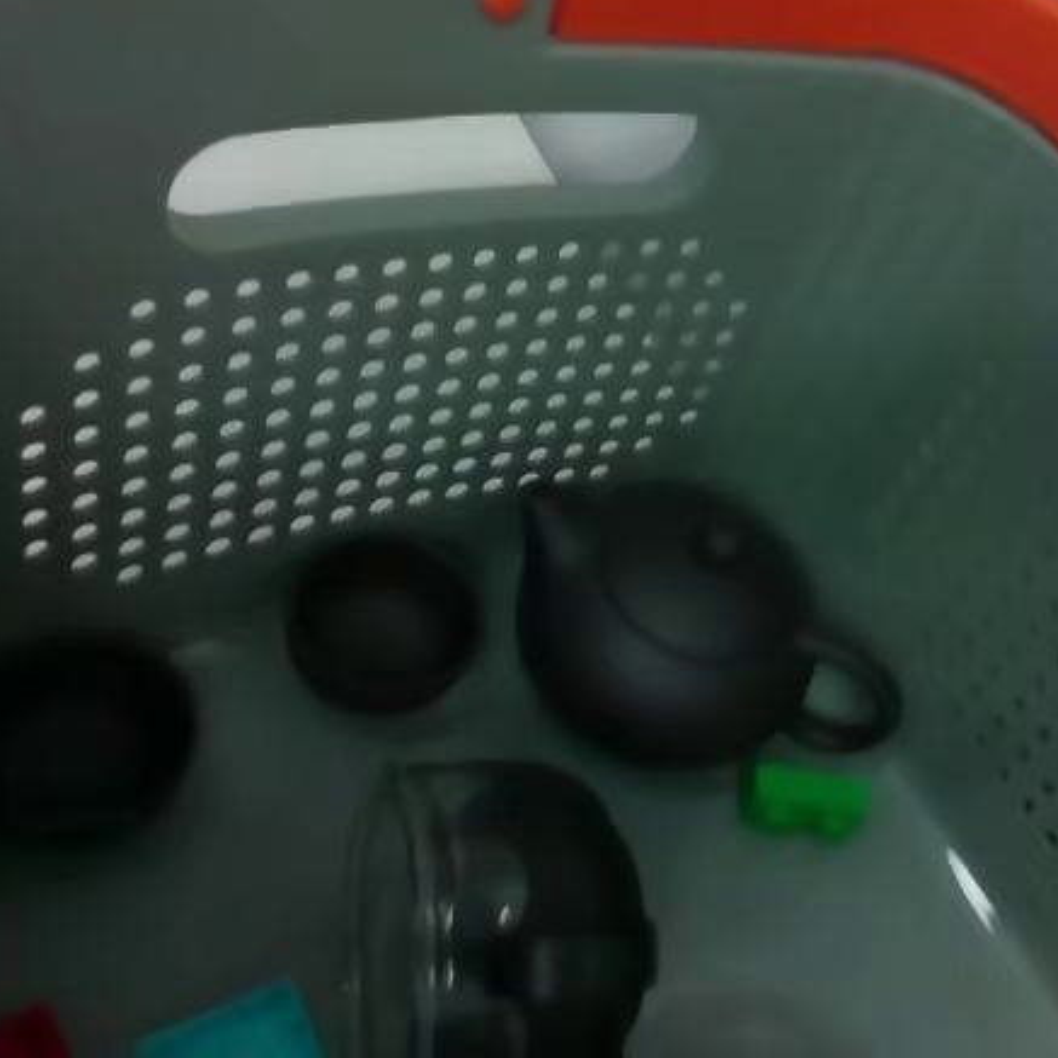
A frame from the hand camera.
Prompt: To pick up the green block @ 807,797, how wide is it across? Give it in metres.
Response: Around 0.017 metres, I'd say.

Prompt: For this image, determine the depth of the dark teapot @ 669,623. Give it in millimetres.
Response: 357 millimetres or so.

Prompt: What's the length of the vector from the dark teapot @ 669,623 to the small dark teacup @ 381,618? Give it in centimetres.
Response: They're about 7.2 centimetres apart.

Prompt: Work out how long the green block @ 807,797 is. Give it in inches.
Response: My estimate is 1.4 inches.

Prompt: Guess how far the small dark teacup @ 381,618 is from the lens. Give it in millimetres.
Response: Approximately 364 millimetres.

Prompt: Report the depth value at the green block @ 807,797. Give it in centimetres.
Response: About 38.8 centimetres from the camera.

